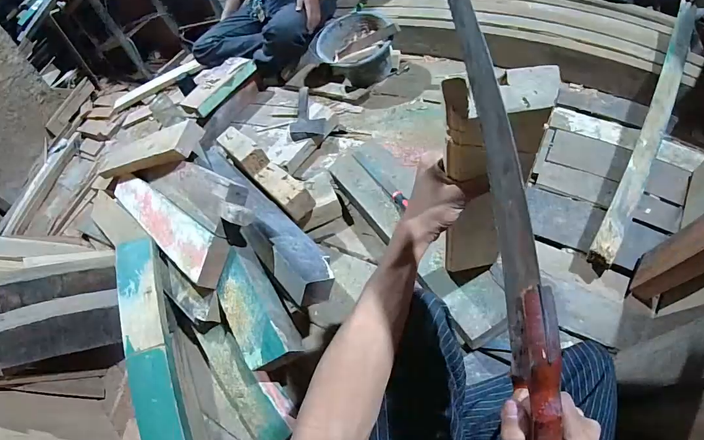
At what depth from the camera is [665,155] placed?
2.660 ft

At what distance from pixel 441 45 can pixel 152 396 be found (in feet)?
4.137

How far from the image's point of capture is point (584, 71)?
0.985 metres

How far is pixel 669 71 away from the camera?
0.717m

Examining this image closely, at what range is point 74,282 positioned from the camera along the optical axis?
33.68 inches

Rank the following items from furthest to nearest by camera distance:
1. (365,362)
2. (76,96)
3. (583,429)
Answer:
(76,96) > (365,362) > (583,429)

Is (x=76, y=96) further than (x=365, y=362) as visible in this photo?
Yes

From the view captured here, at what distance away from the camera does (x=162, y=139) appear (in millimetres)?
989

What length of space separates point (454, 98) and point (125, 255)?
83.3cm

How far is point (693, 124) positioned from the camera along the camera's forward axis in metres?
0.813

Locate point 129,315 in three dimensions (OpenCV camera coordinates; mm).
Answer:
(-490, 190, 767)

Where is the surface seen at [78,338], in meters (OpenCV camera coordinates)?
(-0.638, 0.243, 0.742)

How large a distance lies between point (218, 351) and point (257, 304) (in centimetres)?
21.3

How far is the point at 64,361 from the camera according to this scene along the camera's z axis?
0.819m

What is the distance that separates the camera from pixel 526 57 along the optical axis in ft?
3.479

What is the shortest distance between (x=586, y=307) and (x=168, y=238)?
925 mm

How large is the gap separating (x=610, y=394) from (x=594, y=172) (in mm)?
584

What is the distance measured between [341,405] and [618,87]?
1.144 metres

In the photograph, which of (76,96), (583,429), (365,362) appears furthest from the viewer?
(76,96)

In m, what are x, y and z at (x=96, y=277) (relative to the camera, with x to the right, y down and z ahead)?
(-0.665, 0.122, 0.886)

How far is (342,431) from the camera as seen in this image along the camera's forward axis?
321 millimetres
